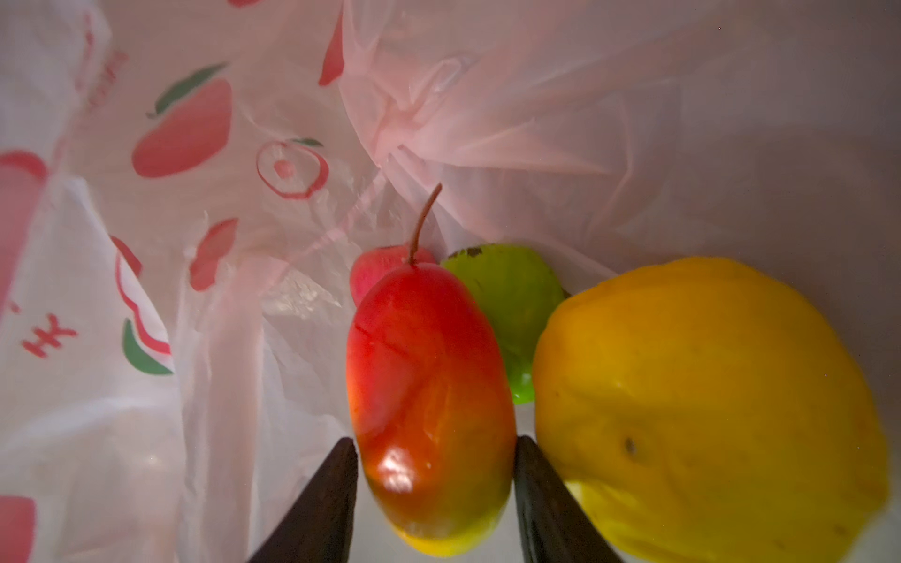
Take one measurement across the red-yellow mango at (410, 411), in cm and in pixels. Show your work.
Physical size ≈ 4.2 cm
Edges: (353, 425), (508, 389)
Size in pixels = √((508 − 353)² + (425 − 389)²) = 159 px
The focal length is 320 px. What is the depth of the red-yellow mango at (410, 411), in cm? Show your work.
Distance from the camera = focal length × physical size ÷ size in pixels = 320 × 4.2 ÷ 159 = 8.5 cm
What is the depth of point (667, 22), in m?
0.11
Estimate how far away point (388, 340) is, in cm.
8.3
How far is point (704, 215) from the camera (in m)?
0.11
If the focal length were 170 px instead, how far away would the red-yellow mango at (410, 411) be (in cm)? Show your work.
Distance from the camera = focal length × physical size ÷ size in pixels = 170 × 4.2 ÷ 159 = 4.5 cm
